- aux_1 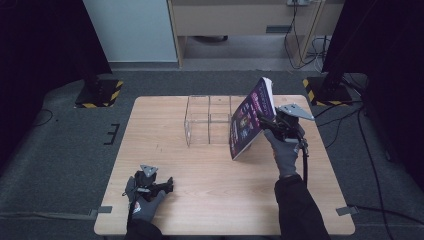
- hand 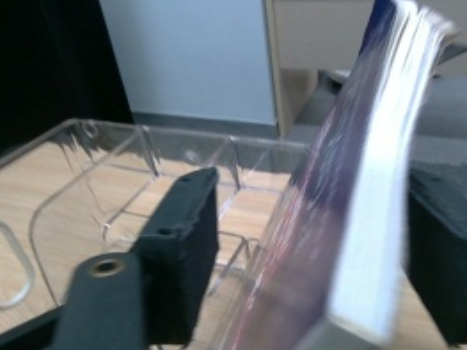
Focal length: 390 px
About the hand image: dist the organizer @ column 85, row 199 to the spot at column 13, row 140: 1.63 m
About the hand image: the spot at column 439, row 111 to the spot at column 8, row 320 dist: 1.90 m
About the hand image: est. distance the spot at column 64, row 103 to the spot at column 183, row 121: 0.51 m
